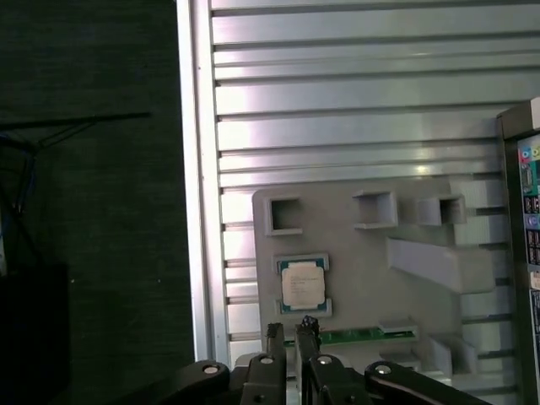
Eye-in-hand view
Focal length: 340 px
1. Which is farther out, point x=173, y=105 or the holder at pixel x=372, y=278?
Point x=173, y=105.
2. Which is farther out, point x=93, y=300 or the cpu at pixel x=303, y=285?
Point x=93, y=300.
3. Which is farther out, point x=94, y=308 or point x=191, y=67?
Point x=94, y=308.
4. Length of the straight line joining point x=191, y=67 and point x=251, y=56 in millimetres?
68 millimeters.
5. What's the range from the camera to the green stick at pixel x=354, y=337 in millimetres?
342 millimeters.
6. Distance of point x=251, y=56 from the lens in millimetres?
371 millimeters.
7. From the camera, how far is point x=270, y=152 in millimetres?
370 millimeters.
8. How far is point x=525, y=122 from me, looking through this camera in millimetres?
327 millimeters.
